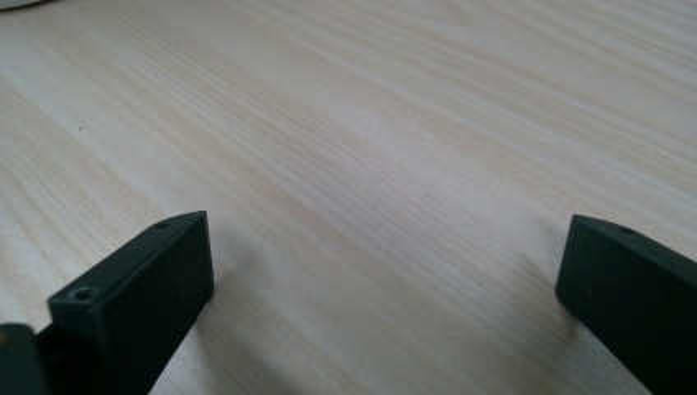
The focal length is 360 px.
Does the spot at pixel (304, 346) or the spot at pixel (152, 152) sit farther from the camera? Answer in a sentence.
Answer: The farther one is the spot at pixel (152, 152).
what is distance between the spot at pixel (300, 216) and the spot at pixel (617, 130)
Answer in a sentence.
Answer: I'd say 11 cm.
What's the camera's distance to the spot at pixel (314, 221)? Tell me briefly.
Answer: 10 cm or so.
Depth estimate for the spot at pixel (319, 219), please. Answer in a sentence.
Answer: It's roughly 11 cm from the lens.
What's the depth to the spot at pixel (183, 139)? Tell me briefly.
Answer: Maybe 12 cm.
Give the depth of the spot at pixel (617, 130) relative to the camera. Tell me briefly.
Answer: Roughly 12 cm from the viewpoint.
